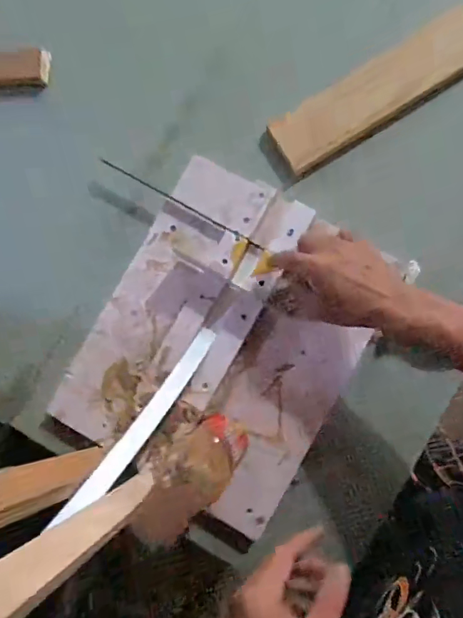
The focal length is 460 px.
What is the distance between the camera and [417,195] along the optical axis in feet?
1.956

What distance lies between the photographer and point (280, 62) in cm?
64.1

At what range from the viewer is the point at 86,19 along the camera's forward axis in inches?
25.37

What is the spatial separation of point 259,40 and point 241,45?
26mm

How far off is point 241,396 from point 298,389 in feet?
0.228

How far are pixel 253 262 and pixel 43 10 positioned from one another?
1.422 ft

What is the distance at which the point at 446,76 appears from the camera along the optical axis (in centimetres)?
52.7

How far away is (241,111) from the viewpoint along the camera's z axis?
0.666m

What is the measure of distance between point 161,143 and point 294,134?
18.8cm

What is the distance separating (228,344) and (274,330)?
0.190 ft

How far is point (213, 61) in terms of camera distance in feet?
2.142

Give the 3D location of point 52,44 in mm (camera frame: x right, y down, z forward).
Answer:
(-237, -355, 661)

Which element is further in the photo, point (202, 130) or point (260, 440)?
point (202, 130)

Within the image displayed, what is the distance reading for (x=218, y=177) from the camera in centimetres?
58.6

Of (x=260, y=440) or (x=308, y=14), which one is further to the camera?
(x=308, y=14)

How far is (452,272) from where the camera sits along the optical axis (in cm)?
58.0

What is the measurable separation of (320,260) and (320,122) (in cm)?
23.1

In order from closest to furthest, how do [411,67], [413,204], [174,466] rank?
[174,466], [411,67], [413,204]

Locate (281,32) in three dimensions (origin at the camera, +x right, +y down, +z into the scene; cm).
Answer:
(6.8, -36.7, 62.9)

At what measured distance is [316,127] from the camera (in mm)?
603

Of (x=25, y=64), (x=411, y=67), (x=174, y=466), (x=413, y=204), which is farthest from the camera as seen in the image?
(x=25, y=64)

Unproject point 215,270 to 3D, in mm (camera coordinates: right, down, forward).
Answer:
(-18, -45, 568)

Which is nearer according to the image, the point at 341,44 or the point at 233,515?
the point at 233,515
